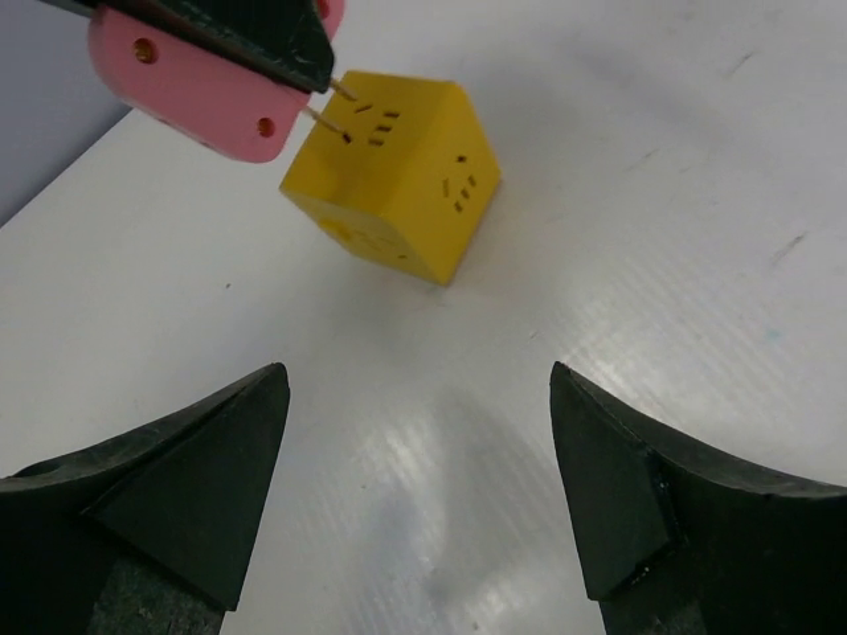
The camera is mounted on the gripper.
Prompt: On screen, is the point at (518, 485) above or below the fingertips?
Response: Below

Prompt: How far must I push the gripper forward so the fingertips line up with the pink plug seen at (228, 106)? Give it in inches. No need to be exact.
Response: 2 inches

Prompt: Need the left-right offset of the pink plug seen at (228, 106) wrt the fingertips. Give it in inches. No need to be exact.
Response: Left: 2 inches

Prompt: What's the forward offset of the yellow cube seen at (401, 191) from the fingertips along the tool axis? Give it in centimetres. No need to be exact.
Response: 7 centimetres

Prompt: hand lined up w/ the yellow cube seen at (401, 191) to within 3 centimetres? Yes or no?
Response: Yes

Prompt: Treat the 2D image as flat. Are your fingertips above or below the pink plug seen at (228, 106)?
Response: Below

